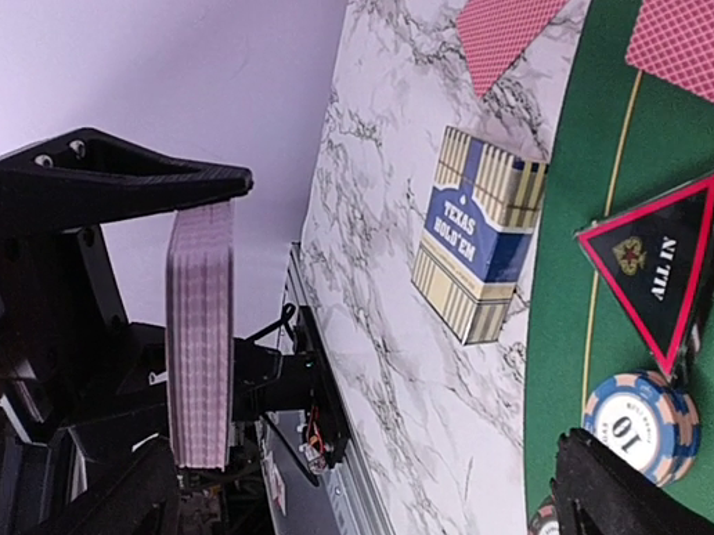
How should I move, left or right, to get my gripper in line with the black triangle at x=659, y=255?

right

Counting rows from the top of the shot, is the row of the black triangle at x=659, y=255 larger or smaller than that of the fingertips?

smaller

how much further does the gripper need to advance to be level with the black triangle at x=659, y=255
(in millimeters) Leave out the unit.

47

